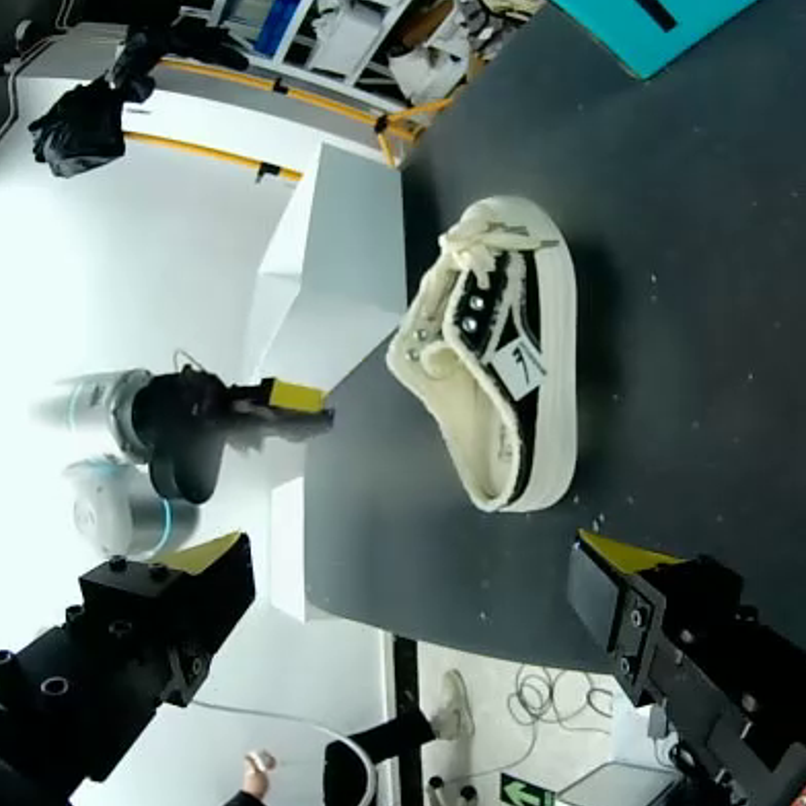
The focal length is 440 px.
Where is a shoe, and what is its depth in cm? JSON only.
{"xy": [482, 348], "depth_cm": 27.0}
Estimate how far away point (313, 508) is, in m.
0.732
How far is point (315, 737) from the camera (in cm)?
130.6
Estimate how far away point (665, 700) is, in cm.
5.0
